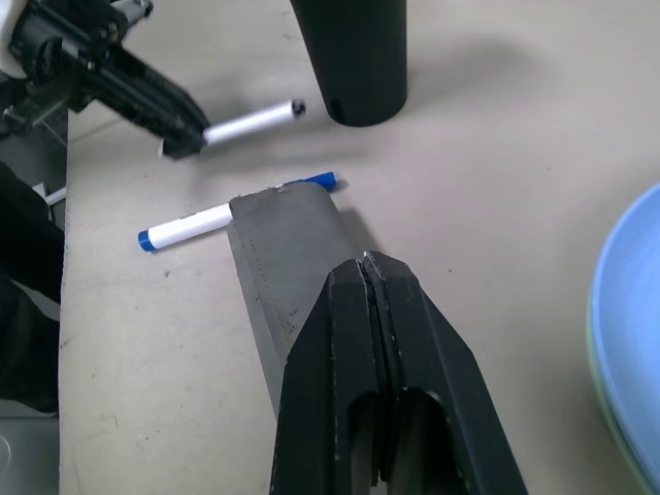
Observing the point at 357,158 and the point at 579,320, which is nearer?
the point at 579,320

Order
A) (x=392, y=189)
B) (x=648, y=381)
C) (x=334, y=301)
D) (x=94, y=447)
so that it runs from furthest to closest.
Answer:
(x=392, y=189) → (x=94, y=447) → (x=648, y=381) → (x=334, y=301)

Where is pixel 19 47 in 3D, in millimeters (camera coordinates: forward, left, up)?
(204, 155, 102)

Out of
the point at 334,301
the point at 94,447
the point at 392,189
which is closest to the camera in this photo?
the point at 334,301

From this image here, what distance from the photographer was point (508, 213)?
0.684 feet

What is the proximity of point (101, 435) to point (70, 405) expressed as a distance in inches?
1.08

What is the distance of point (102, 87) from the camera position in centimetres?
23.1

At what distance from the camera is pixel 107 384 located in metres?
0.205

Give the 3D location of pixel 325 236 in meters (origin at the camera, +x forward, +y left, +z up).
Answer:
(0.193, -0.001, 0.005)

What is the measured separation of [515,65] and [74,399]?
0.334m

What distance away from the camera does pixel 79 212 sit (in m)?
0.295

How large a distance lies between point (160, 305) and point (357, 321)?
186 millimetres

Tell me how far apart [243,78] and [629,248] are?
0.304 metres

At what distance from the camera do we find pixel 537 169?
219 mm

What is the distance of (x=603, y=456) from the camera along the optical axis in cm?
13.8

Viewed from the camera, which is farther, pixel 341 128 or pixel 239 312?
pixel 341 128

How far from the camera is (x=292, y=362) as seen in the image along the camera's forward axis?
0.213 feet

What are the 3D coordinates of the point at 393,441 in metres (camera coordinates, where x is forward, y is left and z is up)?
(0.063, -0.011, -0.030)

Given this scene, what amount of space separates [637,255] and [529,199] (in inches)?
2.22

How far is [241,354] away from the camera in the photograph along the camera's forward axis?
0.196 m

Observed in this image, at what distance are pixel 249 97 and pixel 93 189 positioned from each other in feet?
0.462

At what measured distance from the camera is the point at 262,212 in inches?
8.20

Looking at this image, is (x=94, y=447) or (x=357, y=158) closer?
(x=94, y=447)
